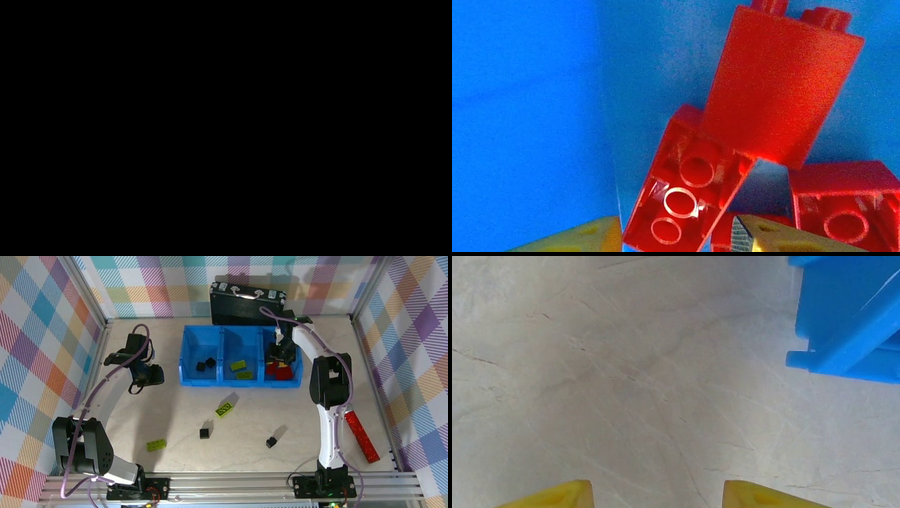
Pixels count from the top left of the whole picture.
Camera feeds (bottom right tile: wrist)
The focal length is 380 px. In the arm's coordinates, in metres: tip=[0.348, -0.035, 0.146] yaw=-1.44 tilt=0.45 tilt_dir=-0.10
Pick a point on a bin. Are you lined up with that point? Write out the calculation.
Bin: pixel (870, 273)
Going straight down, the gripper lands at: (632, 417)
Error right in the image: about 0.091 m
Error up in the image: about 0.068 m
Image right, in the arm's axes = (cos(yaw), sin(yaw)) = (cos(-1.44), sin(-1.44)) = (0.130, -0.991)
Image up, in the arm's axes = (-sin(yaw), cos(yaw)) = (0.991, 0.130)
Move = error right * image right + error up * image up = 0.091 * (0.130, -0.991) + 0.068 * (0.991, 0.130) = (0.079, -0.081) m
New position = tip + move = (0.348, -0.035) + (0.079, -0.081) = (0.427, -0.116) m
Length of the move = sqrt(0.079^2 + (-0.081)^2) = 0.113 m
Lined up (within 0.02 m)? 0.113 >= 0.02, so no
